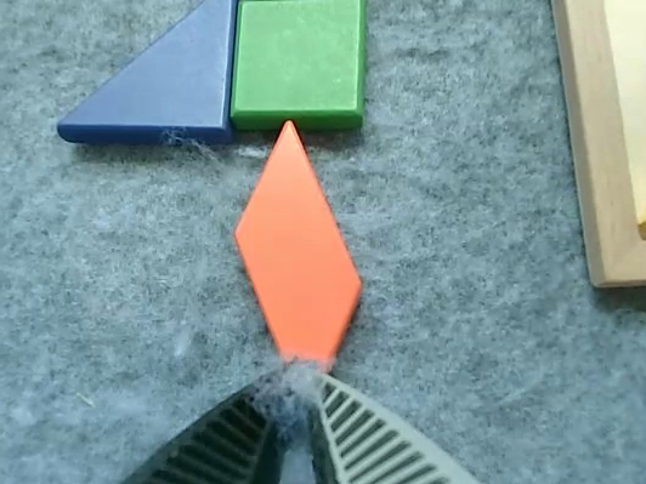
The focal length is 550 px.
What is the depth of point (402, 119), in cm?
14.7
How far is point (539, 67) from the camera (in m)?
0.148
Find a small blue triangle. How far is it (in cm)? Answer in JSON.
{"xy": [168, 96], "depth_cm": 14.4}
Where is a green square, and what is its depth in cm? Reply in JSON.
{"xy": [300, 47], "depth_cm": 14.3}
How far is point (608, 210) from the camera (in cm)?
13.4
